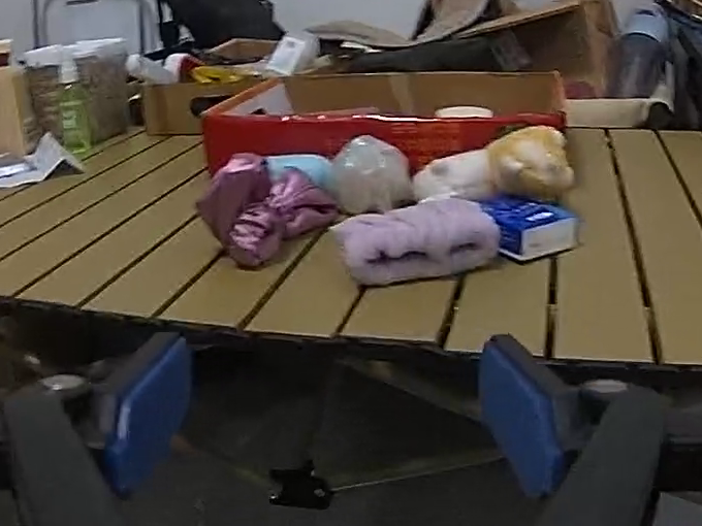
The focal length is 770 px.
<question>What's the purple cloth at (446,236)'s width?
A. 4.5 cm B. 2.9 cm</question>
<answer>A</answer>
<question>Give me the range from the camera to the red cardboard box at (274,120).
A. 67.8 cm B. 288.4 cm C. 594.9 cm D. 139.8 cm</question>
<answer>A</answer>
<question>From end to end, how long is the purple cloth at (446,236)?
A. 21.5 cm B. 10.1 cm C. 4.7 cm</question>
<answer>B</answer>
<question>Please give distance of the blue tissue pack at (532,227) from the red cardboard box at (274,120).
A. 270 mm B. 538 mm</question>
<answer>A</answer>
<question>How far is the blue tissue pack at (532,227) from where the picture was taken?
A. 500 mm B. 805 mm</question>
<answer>A</answer>
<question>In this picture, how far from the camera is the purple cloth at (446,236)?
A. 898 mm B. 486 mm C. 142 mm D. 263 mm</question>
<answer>B</answer>
